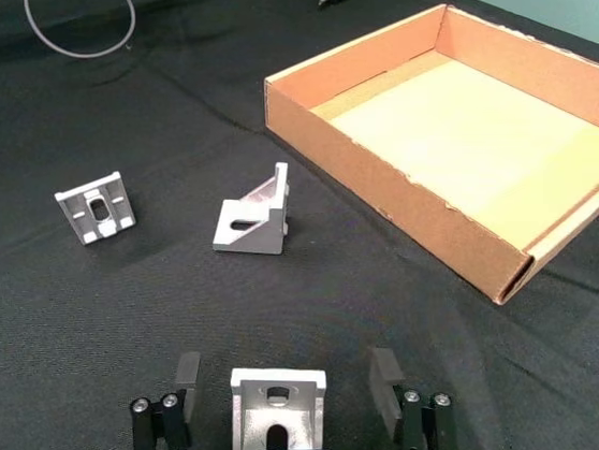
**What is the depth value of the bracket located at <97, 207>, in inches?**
9.5 in

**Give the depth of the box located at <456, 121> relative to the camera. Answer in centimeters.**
32.1 cm

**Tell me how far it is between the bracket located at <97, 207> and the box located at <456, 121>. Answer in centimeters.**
26.6 cm

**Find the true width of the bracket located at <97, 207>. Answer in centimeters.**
3.3 cm

